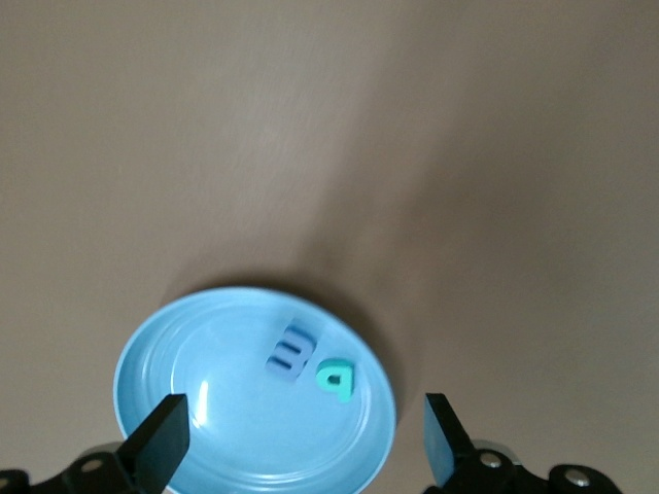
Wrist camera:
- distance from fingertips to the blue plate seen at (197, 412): 17.0 centimeters.
